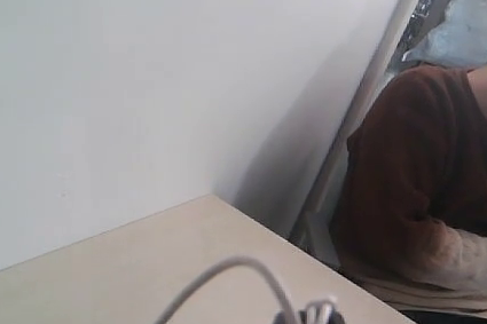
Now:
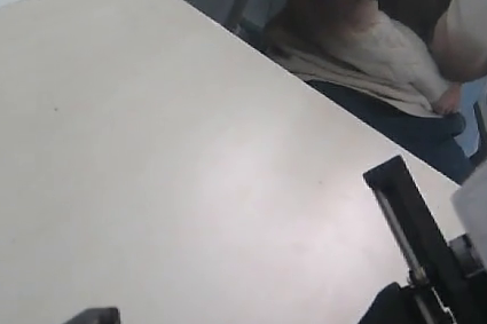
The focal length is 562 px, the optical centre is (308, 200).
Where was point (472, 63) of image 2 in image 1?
out of view
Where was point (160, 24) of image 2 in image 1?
[233, 244]
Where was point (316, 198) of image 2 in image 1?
out of view
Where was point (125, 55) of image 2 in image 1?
[199, 275]
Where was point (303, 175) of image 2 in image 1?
out of view
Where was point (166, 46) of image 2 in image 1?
[237, 264]
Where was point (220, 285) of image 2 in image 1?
out of view
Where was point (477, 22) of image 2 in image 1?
out of view
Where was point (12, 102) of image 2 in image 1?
out of view
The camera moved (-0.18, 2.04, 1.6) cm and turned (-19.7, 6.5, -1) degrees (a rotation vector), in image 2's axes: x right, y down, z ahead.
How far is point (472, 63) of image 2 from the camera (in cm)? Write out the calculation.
Same point in image 1: out of view, so can't triangulate
Depth by eye ≈ 105.2 cm
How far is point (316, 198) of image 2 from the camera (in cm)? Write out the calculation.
Same point in image 1: out of view, so can't triangulate
Depth by eye ≈ 67.4 cm
